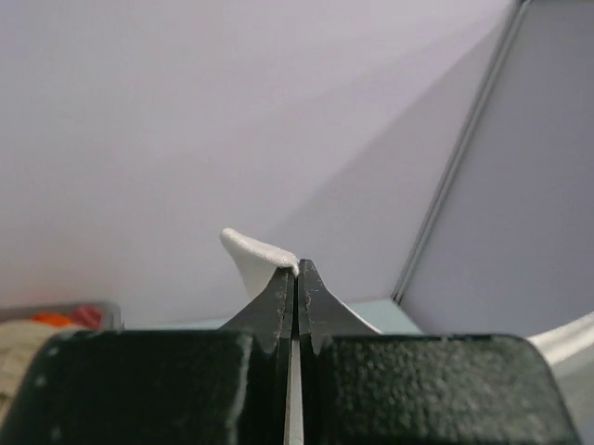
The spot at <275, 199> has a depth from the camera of 88.8 cm.
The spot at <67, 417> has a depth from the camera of 3.0 cm.
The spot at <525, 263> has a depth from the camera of 90.0 cm.
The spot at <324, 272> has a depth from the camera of 107.9 cm.
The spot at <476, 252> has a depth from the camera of 102.0 cm.
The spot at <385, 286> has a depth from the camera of 123.5 cm.
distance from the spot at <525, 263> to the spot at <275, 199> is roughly 64.6 cm
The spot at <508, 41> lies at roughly 92.8 cm from the camera.
